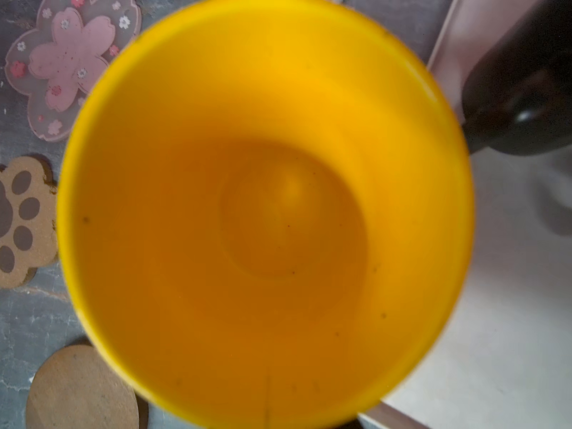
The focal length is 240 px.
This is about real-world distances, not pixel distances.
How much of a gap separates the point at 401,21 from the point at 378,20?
1.8cm

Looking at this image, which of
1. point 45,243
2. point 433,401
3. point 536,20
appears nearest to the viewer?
point 536,20

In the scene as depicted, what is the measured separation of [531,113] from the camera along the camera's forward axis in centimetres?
10.9

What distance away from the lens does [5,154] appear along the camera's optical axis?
0.24m

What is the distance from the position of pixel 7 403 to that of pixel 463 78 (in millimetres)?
478

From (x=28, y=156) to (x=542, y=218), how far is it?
438 mm

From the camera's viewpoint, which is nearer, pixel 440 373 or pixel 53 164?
pixel 440 373

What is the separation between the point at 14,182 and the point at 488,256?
0.42 m

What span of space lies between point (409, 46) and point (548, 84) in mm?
113

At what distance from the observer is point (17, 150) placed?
23.8 centimetres

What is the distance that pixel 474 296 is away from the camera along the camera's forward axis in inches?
6.91

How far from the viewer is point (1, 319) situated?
23.0 cm

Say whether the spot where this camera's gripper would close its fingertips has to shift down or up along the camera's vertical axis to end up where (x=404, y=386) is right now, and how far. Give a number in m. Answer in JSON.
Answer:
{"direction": "down", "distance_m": 0.068}

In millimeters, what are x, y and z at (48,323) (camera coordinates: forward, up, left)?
(224, -96, 223)

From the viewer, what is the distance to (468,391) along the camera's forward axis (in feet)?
0.57

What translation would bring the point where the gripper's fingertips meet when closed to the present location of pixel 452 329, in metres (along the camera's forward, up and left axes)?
(0.081, -0.029, -0.121)

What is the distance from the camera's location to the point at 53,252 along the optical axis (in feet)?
0.72

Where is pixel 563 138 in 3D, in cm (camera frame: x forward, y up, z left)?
(13.4, 3.9, -15.1)

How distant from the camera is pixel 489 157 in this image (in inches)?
7.01

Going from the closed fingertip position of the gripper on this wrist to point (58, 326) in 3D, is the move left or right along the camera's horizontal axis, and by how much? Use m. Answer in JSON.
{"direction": "left", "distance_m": 0.210}

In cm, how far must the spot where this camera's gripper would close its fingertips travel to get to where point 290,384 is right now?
2.7

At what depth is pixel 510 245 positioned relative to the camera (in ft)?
0.57

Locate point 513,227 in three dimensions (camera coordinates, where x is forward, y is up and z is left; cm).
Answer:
(17.4, -0.8, -16.0)

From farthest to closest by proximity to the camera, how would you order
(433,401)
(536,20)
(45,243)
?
(45,243), (433,401), (536,20)

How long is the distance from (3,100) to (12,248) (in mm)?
148

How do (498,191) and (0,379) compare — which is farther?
(0,379)

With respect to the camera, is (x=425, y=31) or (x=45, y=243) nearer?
(x=425, y=31)
